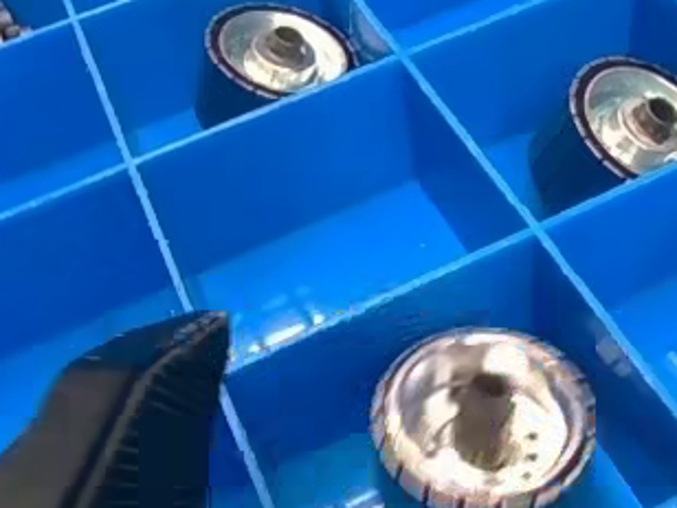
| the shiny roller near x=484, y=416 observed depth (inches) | 5 |
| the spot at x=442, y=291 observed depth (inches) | 6 |
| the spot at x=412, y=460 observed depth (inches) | 5 |
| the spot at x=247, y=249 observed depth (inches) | 7 |
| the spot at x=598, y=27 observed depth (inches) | 7 |
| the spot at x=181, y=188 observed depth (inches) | 7 |
